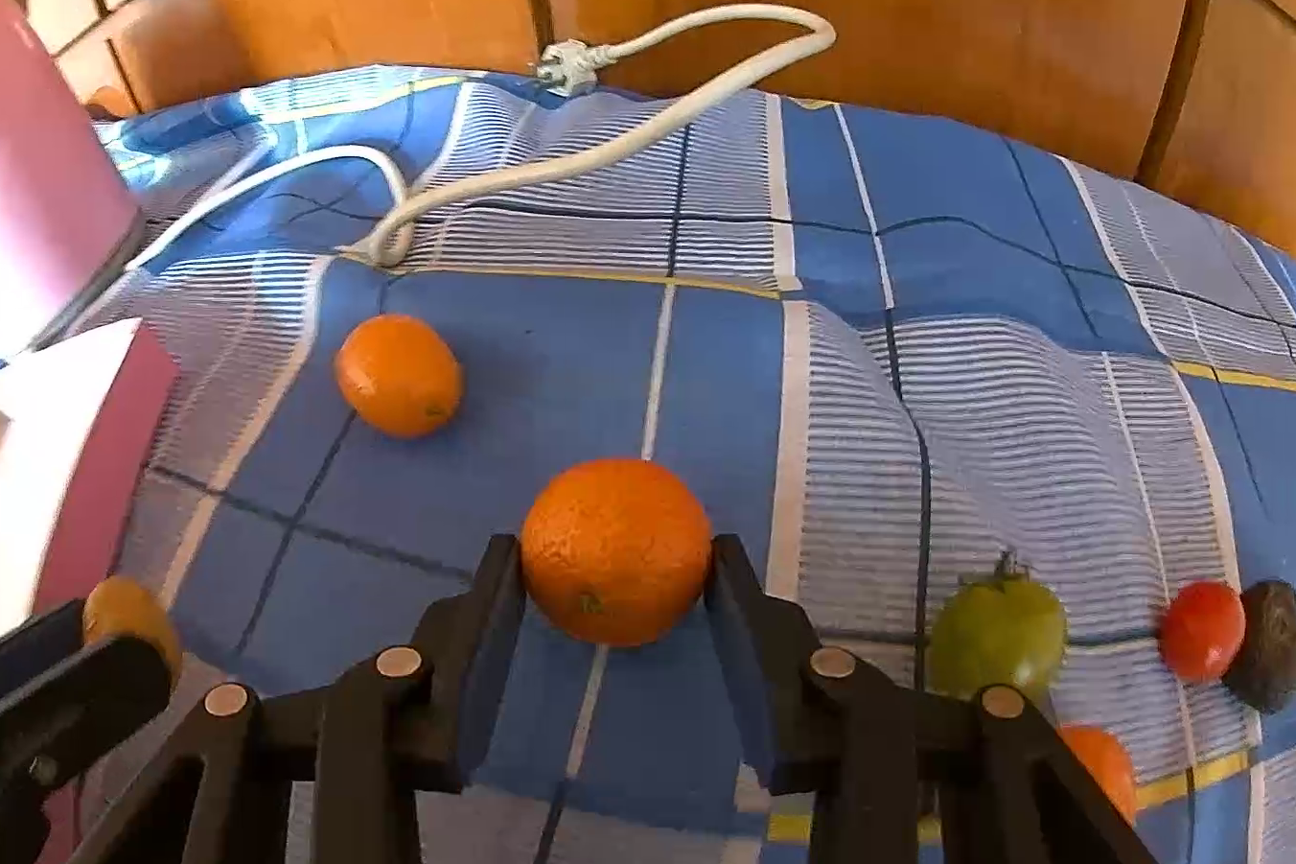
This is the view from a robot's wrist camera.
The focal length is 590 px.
Operator: What's the minimum gripper opening that fits around the small orange near <613, 538>?
[a] 0.036 metres
[b] 0.011 metres
[c] 0.020 metres
Robot: a
Operator: Estimate the camera's range to the blue checked cloth.
[a] 1.444 metres
[b] 0.709 metres
[c] 0.171 metres
[d] 0.348 metres
Robot: c
Operator: Give the depth of the green tomato relative to the camera.
[a] 0.096 metres
[b] 0.169 metres
Robot: a
